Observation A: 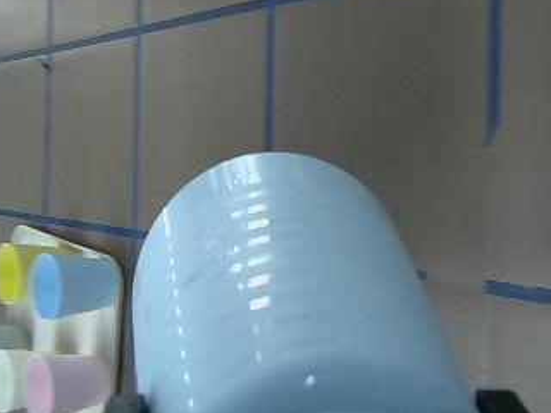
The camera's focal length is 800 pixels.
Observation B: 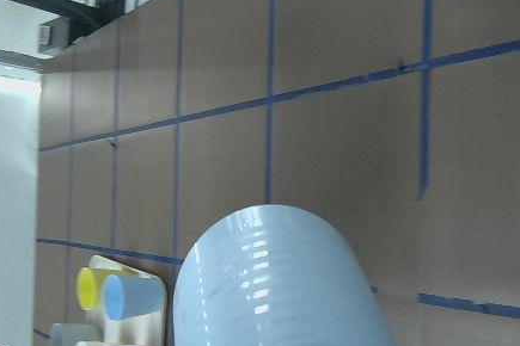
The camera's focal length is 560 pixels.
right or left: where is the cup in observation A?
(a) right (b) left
b
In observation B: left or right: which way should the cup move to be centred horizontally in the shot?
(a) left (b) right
b
